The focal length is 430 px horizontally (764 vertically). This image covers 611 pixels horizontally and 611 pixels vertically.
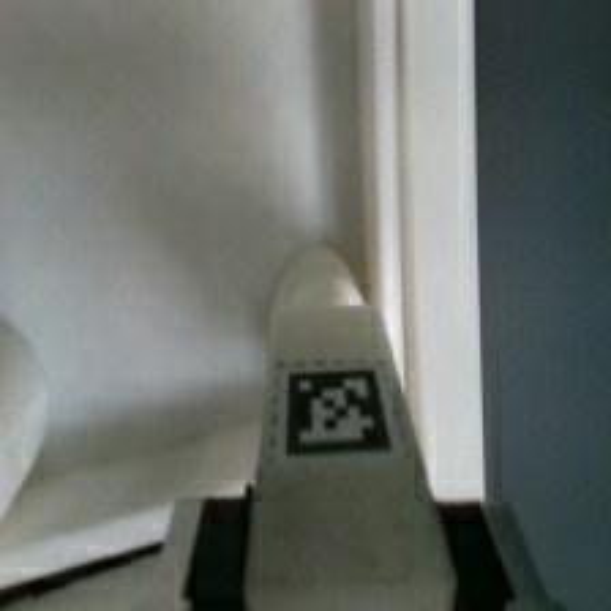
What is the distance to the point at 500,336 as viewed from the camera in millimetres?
175

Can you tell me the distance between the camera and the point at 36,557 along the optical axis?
0.448 feet

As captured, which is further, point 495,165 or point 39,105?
point 495,165

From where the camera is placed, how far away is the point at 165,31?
0.143m

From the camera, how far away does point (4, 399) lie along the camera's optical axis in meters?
0.139

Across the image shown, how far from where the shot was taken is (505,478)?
0.608ft

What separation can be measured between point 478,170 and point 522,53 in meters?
0.027

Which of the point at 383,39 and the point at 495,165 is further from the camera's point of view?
the point at 495,165

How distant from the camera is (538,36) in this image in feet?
0.517

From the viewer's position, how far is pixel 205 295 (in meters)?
0.158

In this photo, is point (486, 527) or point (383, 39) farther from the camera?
point (383, 39)

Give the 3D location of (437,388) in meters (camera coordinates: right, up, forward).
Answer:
(0.043, -0.017, 0.144)

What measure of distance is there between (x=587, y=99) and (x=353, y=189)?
0.091m

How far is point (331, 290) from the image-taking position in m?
0.143

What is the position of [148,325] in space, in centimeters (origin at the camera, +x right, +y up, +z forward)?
(-5.8, -0.5, 15.6)

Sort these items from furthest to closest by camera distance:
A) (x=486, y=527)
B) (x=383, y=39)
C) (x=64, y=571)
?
(x=64, y=571)
(x=383, y=39)
(x=486, y=527)

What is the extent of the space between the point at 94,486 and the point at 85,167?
0.063 metres

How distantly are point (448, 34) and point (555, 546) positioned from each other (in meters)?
0.142

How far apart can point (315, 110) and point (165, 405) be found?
82 millimetres

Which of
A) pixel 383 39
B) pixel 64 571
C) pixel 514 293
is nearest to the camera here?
pixel 383 39

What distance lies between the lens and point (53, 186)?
0.481ft

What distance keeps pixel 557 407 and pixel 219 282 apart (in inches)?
5.63

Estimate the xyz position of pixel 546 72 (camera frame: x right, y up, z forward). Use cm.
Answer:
(8.8, 4.8, 16.0)
